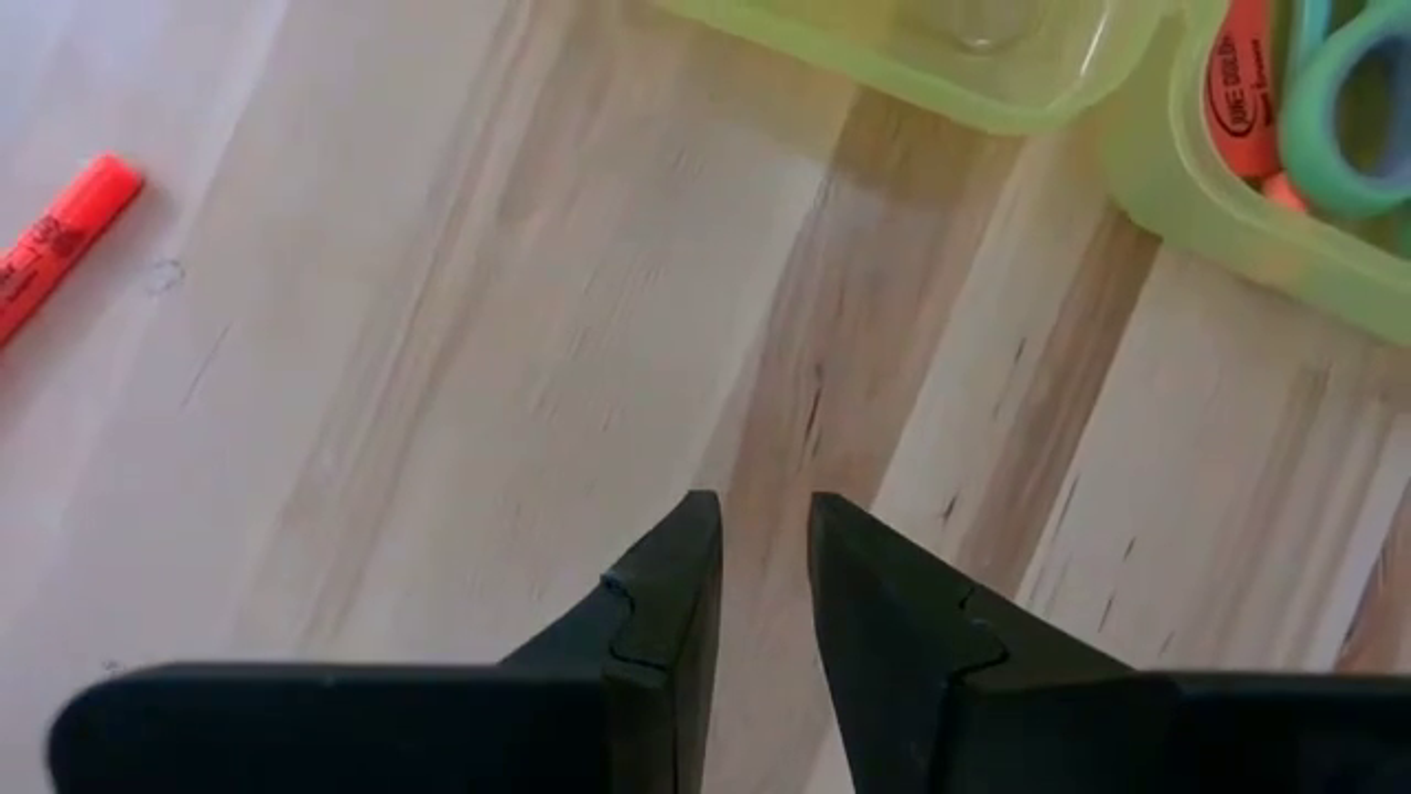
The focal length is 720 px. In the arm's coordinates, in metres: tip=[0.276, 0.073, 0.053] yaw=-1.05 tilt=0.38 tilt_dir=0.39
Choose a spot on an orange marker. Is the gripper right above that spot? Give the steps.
Orange marker: pixel (51, 245)
Spot straight below the gripper: (737, 486)
Gap right in the image ≈ -0.158 m
Gap up in the image ≈ 0.057 m
Image right, in the arm's axes = (cos(yaw), sin(yaw)) = (cos(-1.05), sin(-1.05)) = (0.498, -0.867)
Image up, in the arm's axes = (-sin(yaw), cos(yaw)) = (0.867, 0.498)
Move = gap right × image right + gap up × image up = -0.158 × (0.498, -0.867) + 0.057 × (0.867, 0.498) = (-0.029, 0.165) m
Target = tip + move = (0.276, 0.073) + (-0.029, 0.165) = (0.247, 0.238) m
Distance to move = √((-0.029)² + 0.165²) = 0.168 m
Lined up (within 0.02 m)? 0.168 ≥ 0.02, so no
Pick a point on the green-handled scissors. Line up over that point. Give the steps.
Green-handled scissors: pixel (1350, 190)
Spot straight below the gripper: (737, 486)
Gap right in the image ≈ 0.142 m
Gap up in the image ≈ 0.071 m
Image right, in the arm's axes = (cos(yaw), sin(yaw)) = (cos(-1.05), sin(-1.05)) = (0.498, -0.867)
Image up, in the arm's axes = (-sin(yaw), cos(yaw)) = (0.867, 0.498)
Move = gap right × image right + gap up × image up = 0.142 × (0.498, -0.867) + 0.071 × (0.867, 0.498) = (0.132, -0.088) m
Target = tip + move = (0.276, 0.073) + (0.132, -0.088) = (0.408, -0.015) m
Distance to move = √(0.132² + (-0.088)²) = 0.159 m
Already lined up (within 0.02 m)? 0.159 ≥ 0.02, so no
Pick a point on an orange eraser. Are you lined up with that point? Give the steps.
Orange eraser: pixel (1242, 117)
Spot straight below the gripper: (737, 486)
Gap right in the image ≈ 0.126 m
Gap up in the image ≈ 0.093 m
Image right, in the arm's axes = (cos(yaw), sin(yaw)) = (cos(-1.05), sin(-1.05)) = (0.498, -0.867)
Image up, in the arm's axes = (-sin(yaw), cos(yaw)) = (0.867, 0.498)
Move = gap right × image right + gap up × image up = 0.126 × (0.498, -0.867) + 0.093 × (0.867, 0.498) = (0.143, -0.063) m
Target = tip + move = (0.276, 0.073) + (0.143, -0.063) = (0.419, 0.010) m
Distance to move = √(0.143² + (-0.063)²) = 0.156 m
Lined up (within 0.02 m)? 0.156 ≥ 0.02, so no
